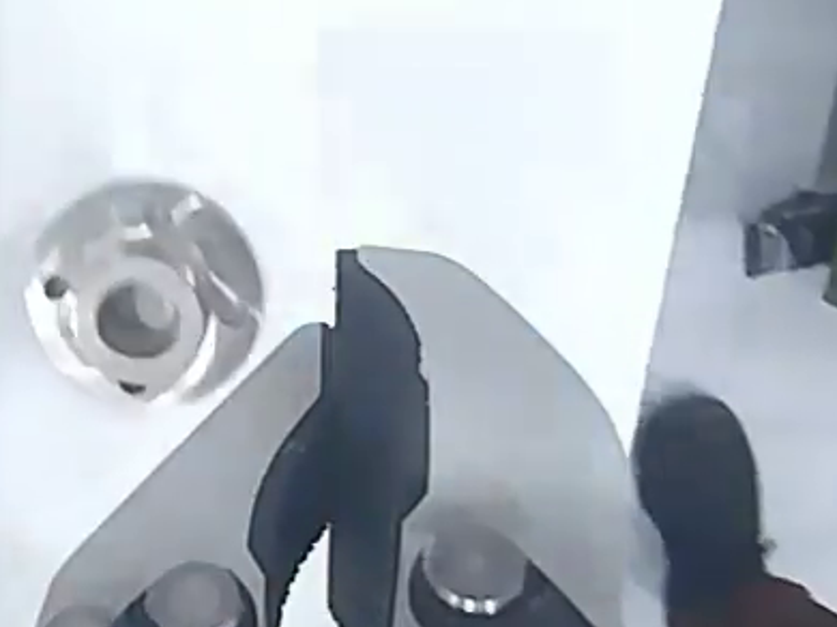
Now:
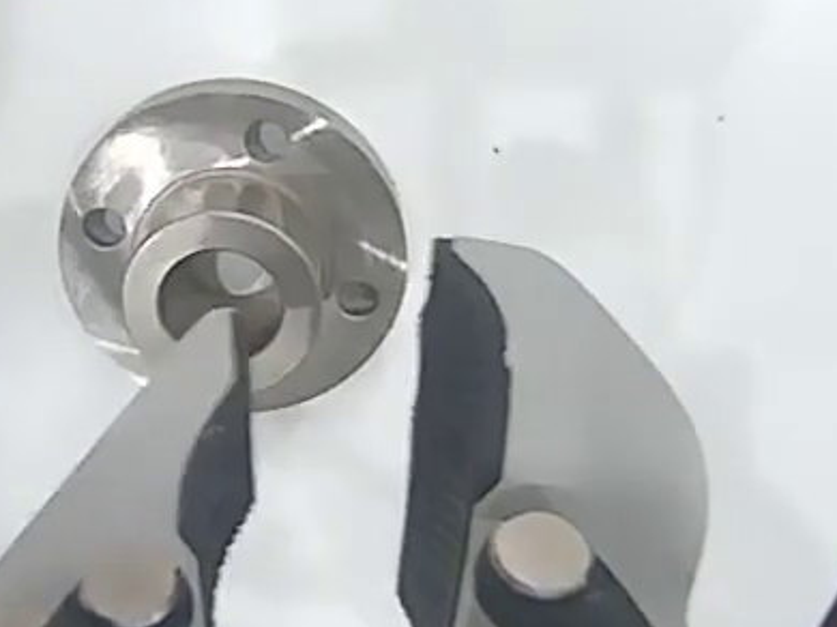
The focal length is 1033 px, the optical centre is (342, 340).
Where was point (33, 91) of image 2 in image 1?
[2, 203]
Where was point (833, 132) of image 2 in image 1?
[524, 168]
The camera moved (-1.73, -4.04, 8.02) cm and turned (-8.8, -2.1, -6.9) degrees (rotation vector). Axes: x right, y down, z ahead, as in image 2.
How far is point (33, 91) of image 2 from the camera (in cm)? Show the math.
Same point in image 1: (2, 203)
Lens distortion: small
Without the rotation = (2, 203) rotated by (8.8, 2.1, 6.9) degrees = (61, 0)
Parallax in y = 0 - 91 = -91 px
Pixels from centre = 0 - 340 = -340 px
Depth = (focal length * move down - pixels from centre * move ahead) / parallax = (1033 * (-4.04) - (-340) * 8.02) / (-91) = (-4173.32 - (-2726.8)) / (-91) = -1446.52 / (-91) = 15.9 cm
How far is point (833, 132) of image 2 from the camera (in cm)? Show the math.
Same point in image 1: (524, 168)
Lens distortion: too large to triangulate
Depth: about 15.9 cm
